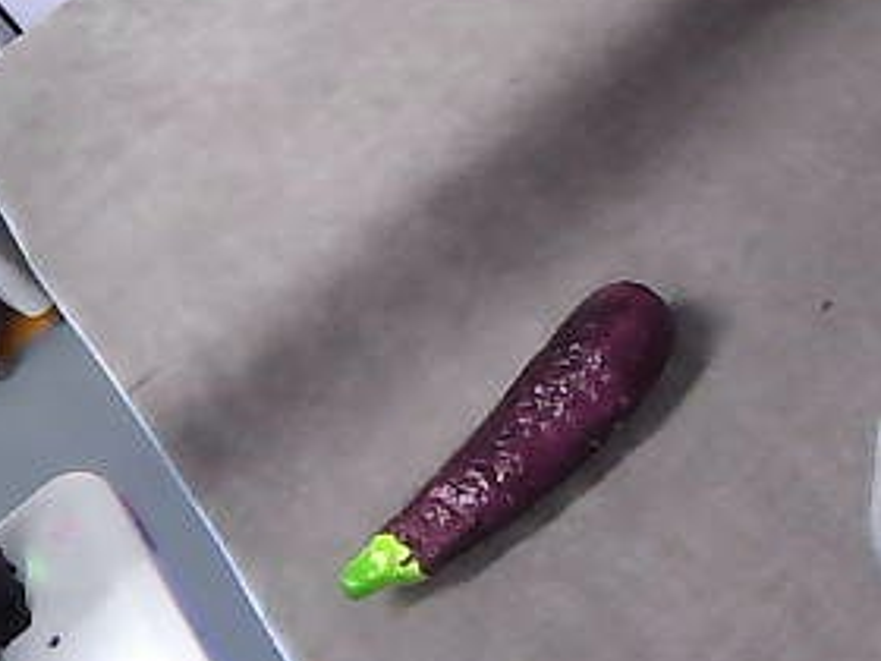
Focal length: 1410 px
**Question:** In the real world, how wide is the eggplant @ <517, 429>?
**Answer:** About 37 millimeters, judging by the image.

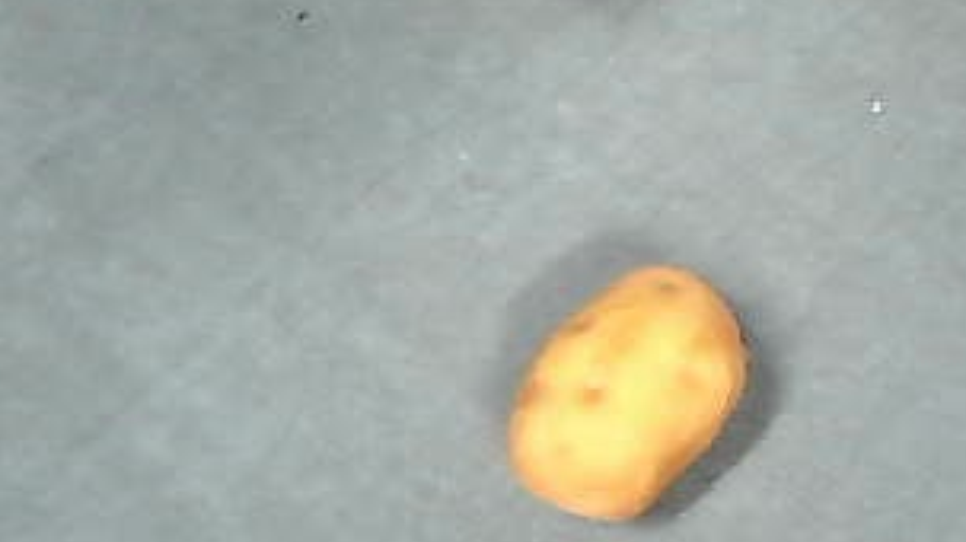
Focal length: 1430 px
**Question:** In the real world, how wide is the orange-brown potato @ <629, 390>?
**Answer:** About 62 millimeters, judging by the image.

